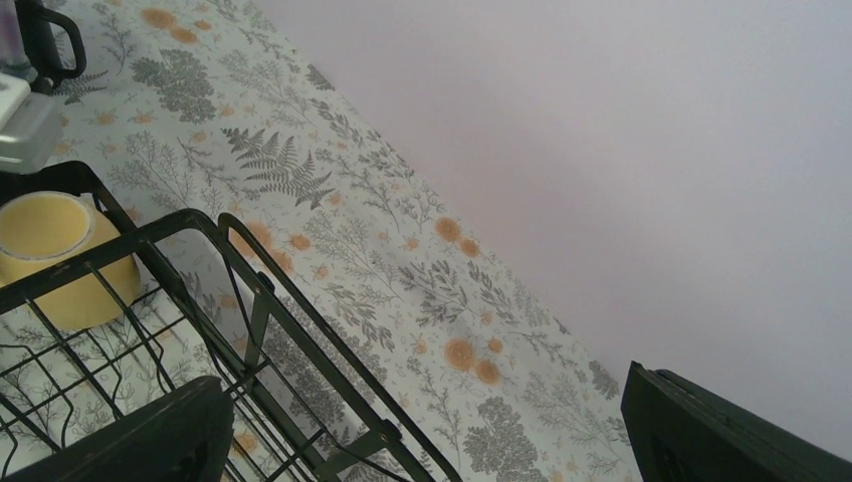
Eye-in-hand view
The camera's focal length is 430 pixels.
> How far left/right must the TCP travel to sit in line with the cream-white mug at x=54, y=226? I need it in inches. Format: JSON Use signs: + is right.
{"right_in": -10.4}
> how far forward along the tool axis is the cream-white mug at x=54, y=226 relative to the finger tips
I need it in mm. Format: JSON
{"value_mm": 193}
